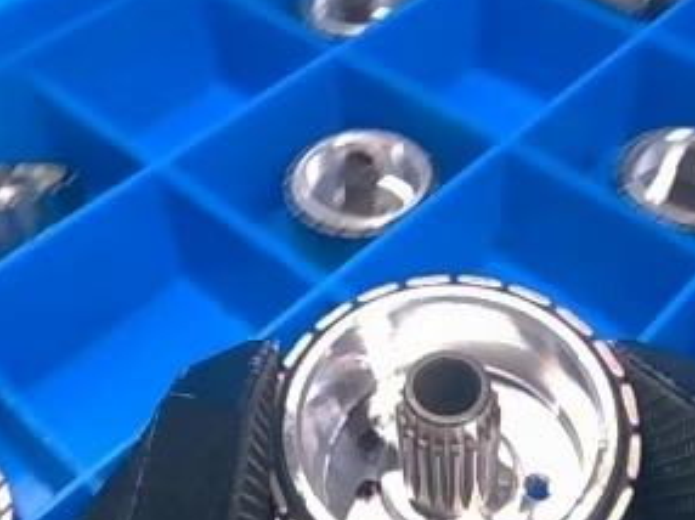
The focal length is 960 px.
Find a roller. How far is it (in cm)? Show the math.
Location: (448, 467)
Opposite edges: (284, 461), (630, 490)
Size in pixels = sqrt((630 - 284)^2 + (490 - 461)^2) = 347 px
True size: about 3.1 cm
Depth = focal length * true size / size in pixels = 960 * 3.1 / 347 = 8.6 cm
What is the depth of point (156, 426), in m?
0.080
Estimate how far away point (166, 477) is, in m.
0.073
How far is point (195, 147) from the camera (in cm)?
21.6
